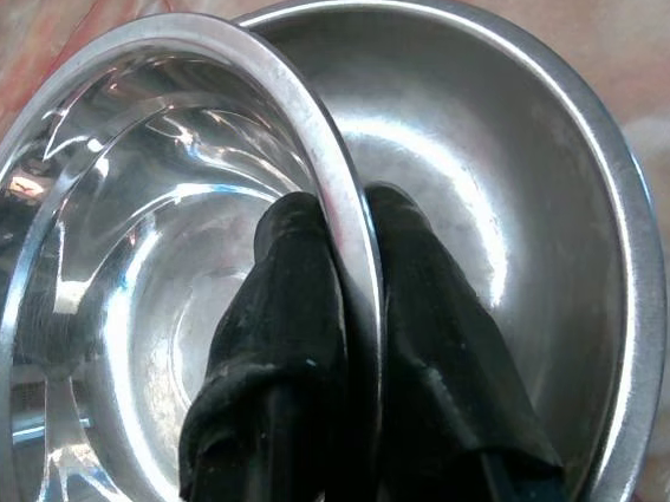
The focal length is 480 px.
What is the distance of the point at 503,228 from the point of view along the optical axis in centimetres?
12.0

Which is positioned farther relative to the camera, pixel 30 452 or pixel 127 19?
pixel 127 19

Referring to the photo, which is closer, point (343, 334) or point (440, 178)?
point (343, 334)

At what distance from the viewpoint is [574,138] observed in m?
0.097

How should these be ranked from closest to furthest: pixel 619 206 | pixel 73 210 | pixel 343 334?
pixel 343 334
pixel 619 206
pixel 73 210

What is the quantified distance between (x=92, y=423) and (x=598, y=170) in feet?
0.490

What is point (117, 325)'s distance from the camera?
0.149 m

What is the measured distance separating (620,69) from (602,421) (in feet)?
0.305

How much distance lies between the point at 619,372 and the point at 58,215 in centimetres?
14.8

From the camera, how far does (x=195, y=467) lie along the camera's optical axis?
0.194ft

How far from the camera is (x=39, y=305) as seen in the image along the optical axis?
146 millimetres

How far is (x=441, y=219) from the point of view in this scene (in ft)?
0.412

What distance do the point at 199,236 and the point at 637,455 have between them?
116mm

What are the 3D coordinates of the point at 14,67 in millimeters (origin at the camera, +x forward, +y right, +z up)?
(349, -237, 136)

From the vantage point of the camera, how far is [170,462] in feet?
0.444

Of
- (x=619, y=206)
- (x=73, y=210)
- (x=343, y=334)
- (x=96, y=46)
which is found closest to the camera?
(x=343, y=334)

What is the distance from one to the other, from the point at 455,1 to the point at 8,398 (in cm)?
16.5

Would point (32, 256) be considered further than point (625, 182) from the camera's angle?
Yes

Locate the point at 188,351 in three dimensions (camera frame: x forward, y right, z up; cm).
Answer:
(13.9, -4.3, -2.9)

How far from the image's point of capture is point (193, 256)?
14.3 centimetres

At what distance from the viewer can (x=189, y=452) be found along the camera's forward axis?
0.197 ft

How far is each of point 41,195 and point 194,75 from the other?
0.069 metres

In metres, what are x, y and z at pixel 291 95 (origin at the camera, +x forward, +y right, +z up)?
(0.075, -0.007, 0.025)
